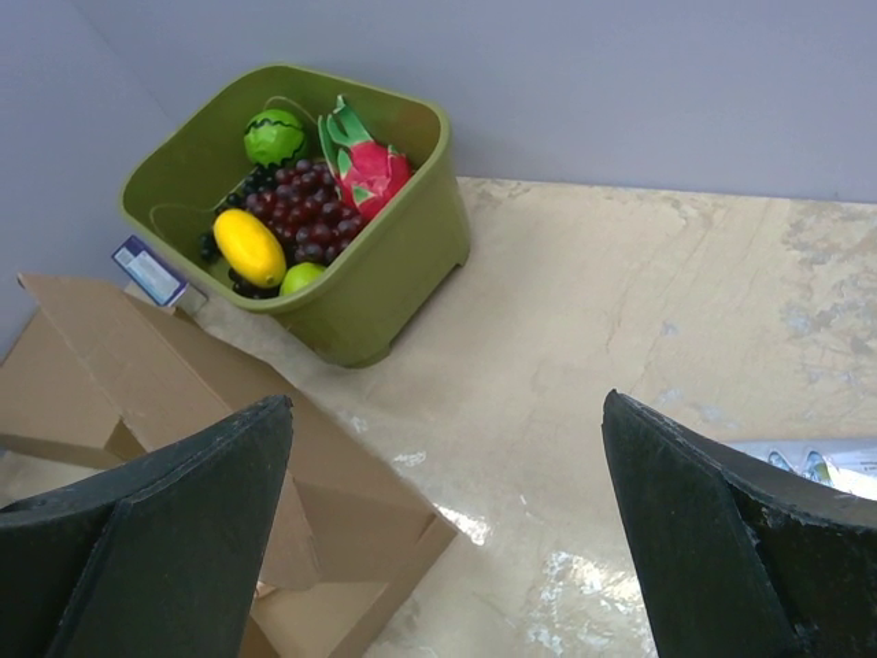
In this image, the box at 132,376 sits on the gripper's left.
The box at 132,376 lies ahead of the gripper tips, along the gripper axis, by 9.6 cm.
